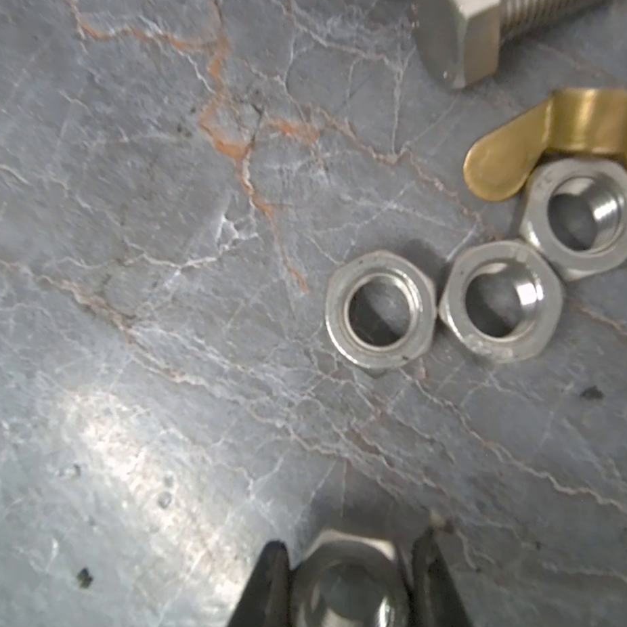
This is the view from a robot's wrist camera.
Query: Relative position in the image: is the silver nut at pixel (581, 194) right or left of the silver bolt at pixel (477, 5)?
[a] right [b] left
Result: a
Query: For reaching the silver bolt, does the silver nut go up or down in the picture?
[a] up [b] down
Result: a
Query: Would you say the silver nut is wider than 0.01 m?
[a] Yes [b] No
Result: a
